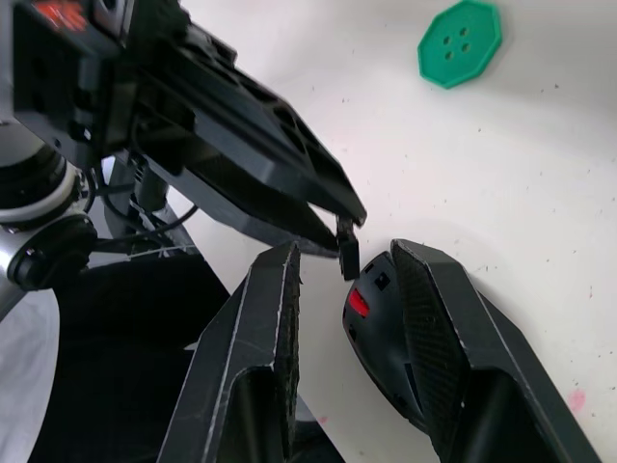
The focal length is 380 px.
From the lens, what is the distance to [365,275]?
20.8cm

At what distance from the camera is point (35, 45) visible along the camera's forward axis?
0.099m

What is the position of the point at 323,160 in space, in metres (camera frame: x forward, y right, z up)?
(0.102, 0.004, 0.018)

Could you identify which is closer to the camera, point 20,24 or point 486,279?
point 20,24

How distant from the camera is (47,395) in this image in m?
0.392

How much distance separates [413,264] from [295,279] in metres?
0.026

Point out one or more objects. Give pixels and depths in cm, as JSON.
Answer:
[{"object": "flat green disc", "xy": [461, 43], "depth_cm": 19.7}]

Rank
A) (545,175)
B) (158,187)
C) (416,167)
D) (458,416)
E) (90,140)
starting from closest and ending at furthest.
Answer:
1. (458,416)
2. (90,140)
3. (158,187)
4. (545,175)
5. (416,167)

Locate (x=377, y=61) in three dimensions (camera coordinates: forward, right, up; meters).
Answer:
(0.240, 0.045, 0.106)

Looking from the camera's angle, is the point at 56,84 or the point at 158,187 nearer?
the point at 56,84

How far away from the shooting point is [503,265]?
17.4 centimetres

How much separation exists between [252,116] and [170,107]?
0.030m

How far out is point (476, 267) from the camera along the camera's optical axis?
7.21 inches

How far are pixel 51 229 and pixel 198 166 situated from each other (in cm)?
20.2

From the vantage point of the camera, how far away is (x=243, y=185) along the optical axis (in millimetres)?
116

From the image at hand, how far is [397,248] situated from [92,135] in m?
0.093

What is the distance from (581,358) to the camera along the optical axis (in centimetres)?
15.0

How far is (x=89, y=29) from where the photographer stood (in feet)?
0.326
